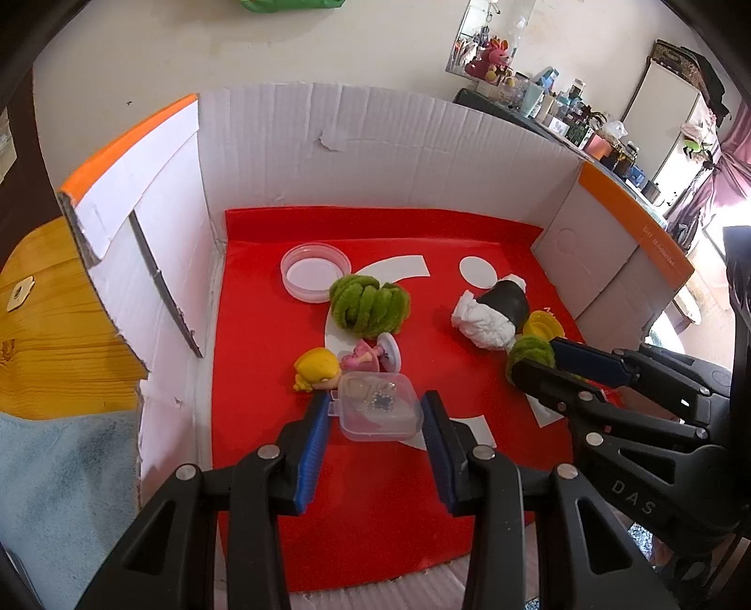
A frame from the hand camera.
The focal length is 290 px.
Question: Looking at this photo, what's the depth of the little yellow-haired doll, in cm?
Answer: around 12.0 centimetres

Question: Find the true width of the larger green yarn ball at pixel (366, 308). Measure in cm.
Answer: around 3.9 centimetres

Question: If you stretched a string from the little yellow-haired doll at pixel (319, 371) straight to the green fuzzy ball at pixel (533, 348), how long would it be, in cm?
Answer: around 11.2 centimetres

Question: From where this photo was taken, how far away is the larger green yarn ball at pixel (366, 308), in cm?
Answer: around 13.7 centimetres

